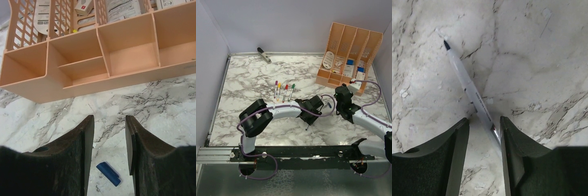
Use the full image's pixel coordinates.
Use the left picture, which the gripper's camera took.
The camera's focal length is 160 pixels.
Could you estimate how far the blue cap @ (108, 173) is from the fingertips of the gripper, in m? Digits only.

0.129

